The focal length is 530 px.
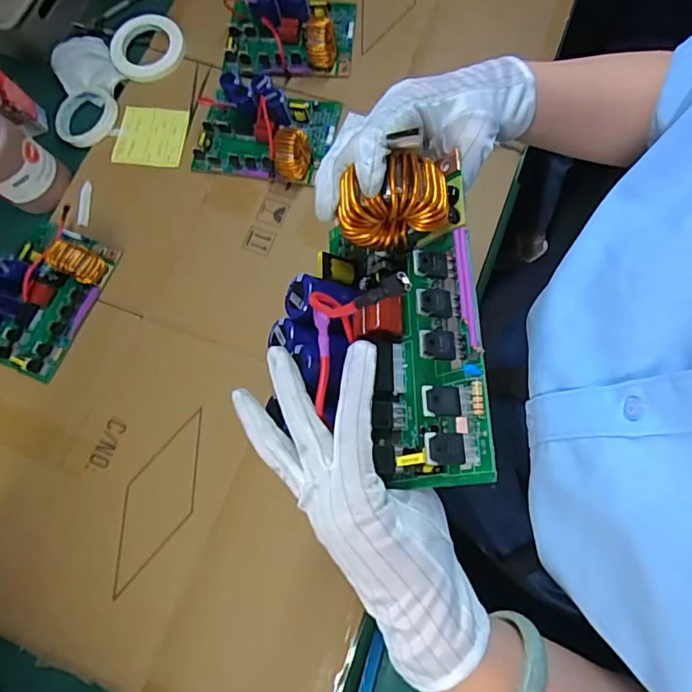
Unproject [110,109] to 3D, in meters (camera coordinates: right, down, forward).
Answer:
(-0.345, -0.354, 0.792)

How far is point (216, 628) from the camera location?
65.6 centimetres

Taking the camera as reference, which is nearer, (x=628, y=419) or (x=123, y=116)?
(x=628, y=419)

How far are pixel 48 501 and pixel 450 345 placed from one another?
63.9 cm

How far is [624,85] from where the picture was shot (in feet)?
1.17

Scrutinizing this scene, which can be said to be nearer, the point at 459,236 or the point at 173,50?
the point at 459,236

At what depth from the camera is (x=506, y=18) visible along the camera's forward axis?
0.77 m

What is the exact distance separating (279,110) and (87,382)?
0.44 meters

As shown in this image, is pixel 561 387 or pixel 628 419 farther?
pixel 561 387

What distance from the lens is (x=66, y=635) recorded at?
26.77 inches

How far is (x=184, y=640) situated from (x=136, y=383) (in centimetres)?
30.7

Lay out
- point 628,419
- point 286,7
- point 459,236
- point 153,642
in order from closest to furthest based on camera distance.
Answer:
point 628,419, point 459,236, point 153,642, point 286,7

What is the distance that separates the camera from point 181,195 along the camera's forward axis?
0.76 meters

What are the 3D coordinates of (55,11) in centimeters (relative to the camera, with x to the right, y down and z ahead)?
(-44.3, -51.9, 81.9)

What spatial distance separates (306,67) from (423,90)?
1.742ft

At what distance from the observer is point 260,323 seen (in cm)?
72.1

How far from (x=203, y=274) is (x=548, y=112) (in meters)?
0.52

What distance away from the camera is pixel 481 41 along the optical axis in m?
0.80

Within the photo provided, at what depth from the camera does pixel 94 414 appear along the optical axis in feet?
2.39

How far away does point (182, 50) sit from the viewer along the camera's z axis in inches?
31.65

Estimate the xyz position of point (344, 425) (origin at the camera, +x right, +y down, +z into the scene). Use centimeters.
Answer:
(0.1, 4.2, 29.9)

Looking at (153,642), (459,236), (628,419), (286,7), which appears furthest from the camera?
(286,7)

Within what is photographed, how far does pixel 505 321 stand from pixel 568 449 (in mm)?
214
